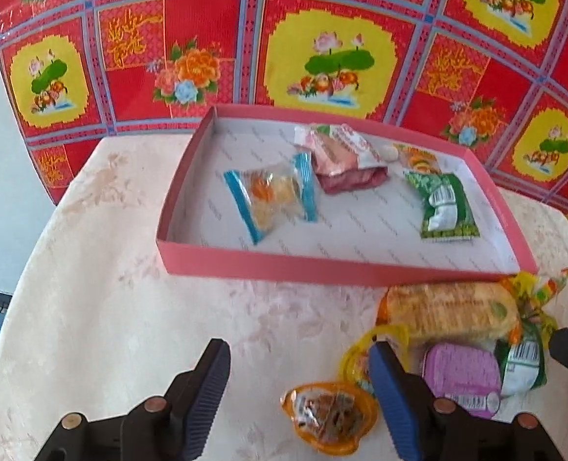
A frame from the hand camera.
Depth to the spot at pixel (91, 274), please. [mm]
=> 168
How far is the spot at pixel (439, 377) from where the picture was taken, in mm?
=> 132
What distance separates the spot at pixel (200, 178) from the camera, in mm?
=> 234
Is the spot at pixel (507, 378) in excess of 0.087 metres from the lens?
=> Yes
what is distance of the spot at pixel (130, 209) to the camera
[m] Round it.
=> 0.21
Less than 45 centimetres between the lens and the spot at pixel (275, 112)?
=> Yes
